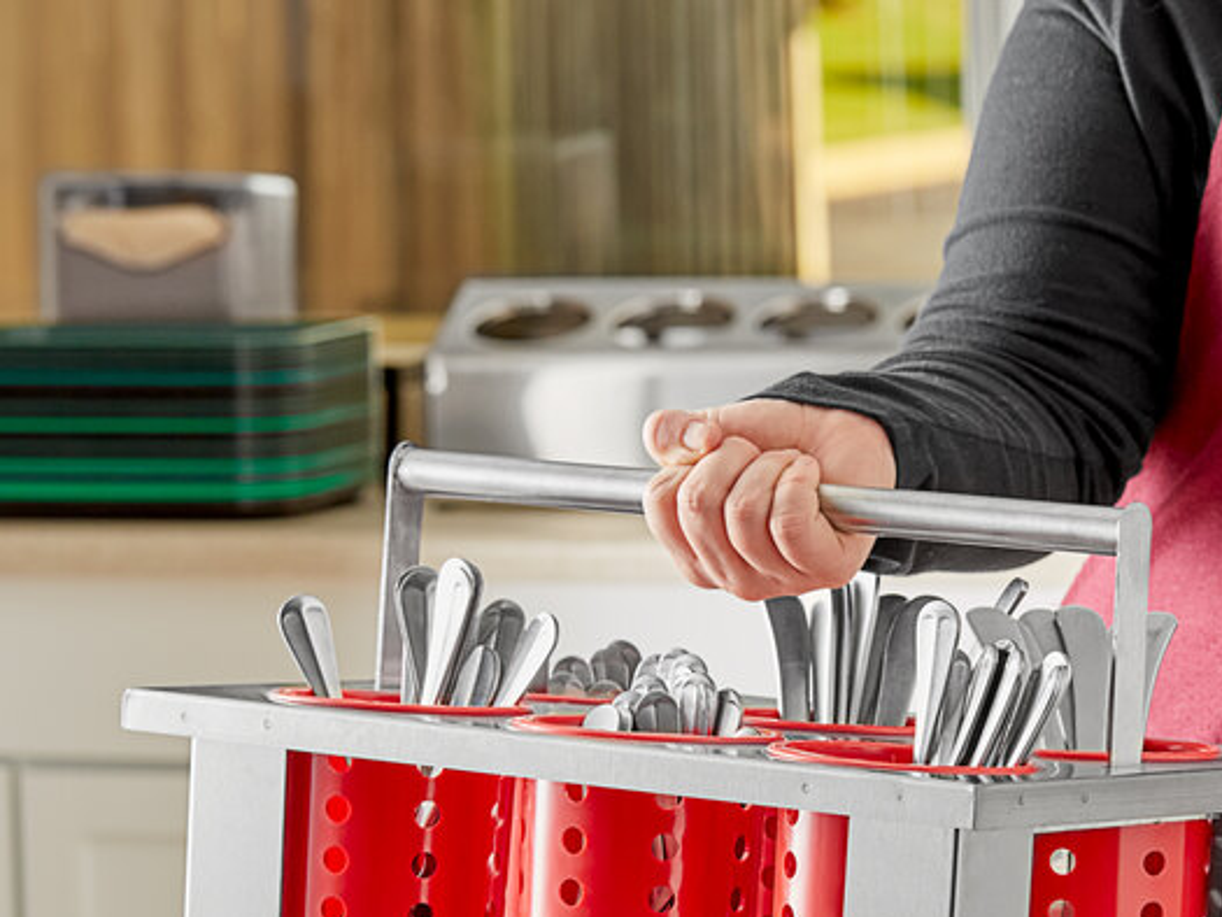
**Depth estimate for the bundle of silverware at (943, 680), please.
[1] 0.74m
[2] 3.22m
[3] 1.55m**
[3] 1.55m

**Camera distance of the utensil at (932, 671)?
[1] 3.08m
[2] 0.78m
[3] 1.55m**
[3] 1.55m

